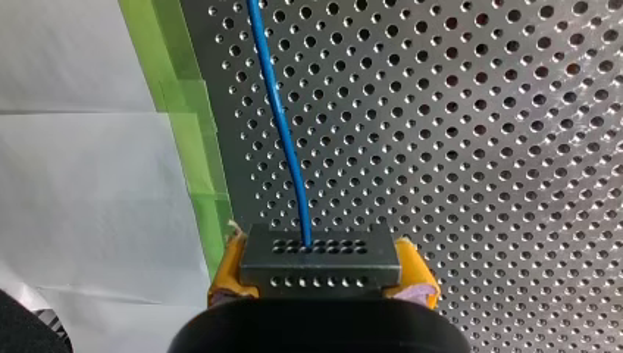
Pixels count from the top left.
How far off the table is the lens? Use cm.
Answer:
33.4 centimetres.
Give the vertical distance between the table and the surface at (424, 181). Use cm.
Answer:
0.0 centimetres.
